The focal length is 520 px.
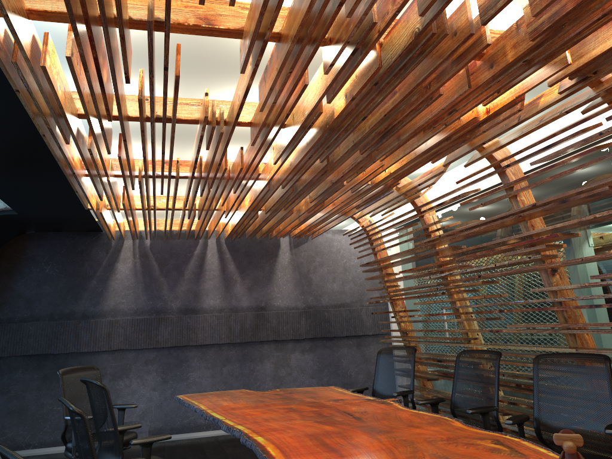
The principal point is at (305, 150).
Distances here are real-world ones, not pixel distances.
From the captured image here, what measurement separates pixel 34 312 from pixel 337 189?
16.9 ft

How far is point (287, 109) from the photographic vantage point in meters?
3.59

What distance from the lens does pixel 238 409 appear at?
15.9ft

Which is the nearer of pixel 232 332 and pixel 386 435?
pixel 386 435

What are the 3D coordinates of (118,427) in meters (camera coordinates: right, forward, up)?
(-1.53, 4.28, -2.25)

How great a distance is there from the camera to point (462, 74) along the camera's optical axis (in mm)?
3390

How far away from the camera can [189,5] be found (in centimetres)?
283

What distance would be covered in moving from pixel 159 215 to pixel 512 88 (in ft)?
24.9

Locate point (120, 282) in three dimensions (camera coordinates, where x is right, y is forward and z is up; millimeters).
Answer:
(-2882, 8140, -2052)

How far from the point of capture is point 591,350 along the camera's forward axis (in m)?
3.97

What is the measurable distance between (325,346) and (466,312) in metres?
3.83

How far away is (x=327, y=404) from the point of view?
4819mm

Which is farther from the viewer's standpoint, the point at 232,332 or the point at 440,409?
the point at 232,332

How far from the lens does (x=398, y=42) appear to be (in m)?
2.89

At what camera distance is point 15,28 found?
2.45 m

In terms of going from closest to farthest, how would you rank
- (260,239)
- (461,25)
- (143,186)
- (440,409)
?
(461,25), (143,186), (440,409), (260,239)

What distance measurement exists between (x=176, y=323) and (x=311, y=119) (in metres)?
5.64

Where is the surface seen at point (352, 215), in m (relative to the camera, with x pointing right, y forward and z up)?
(0.64, 7.15, -0.88)

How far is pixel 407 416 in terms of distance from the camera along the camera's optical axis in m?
4.07

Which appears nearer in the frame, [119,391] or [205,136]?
[205,136]

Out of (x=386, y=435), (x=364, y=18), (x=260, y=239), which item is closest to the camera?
(x=364, y=18)

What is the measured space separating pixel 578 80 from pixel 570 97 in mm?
2161

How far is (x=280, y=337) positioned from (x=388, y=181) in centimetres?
405
